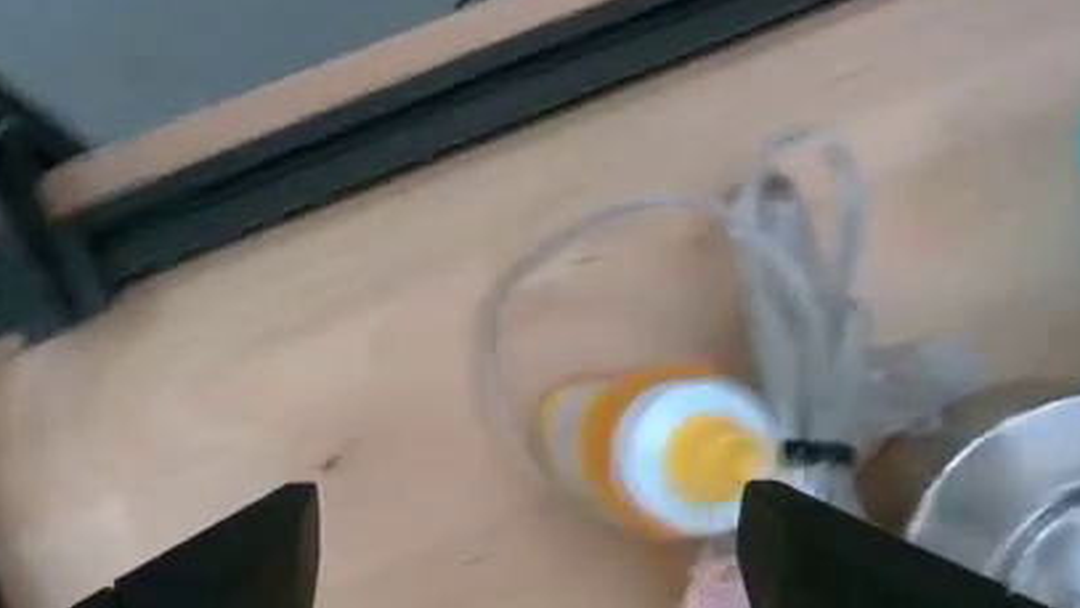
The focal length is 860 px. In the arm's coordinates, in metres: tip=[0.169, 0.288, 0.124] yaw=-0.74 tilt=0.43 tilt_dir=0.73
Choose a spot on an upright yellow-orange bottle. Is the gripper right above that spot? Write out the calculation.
Upright yellow-orange bottle: at (659, 450)
Going straight down, the gripper lands at: (479, 478)
Gap right in the picture ~ 0.028 m
Gap up in the picture ~ 0.008 m
Picture right, in the arm's axes = (cos(yaw), sin(yaw)) = (cos(-0.74), sin(-0.74)) = (0.738, -0.674)
Picture up, in the arm's axes = (-sin(yaw), cos(yaw)) = (0.674, 0.738)
Move = gap right * picture right + gap up * picture up = 0.028 * (0.738, -0.674) + 0.008 * (0.674, 0.738) = (0.026, -0.013) m
Target = tip + move = (0.169, 0.288) + (0.026, -0.013) = (0.195, 0.275) m
Length of the move = sqrt(0.026**2 + (-0.013)**2) = 0.029 m
Lined up (within 0.02 m)? 0.029 >= 0.02, so no
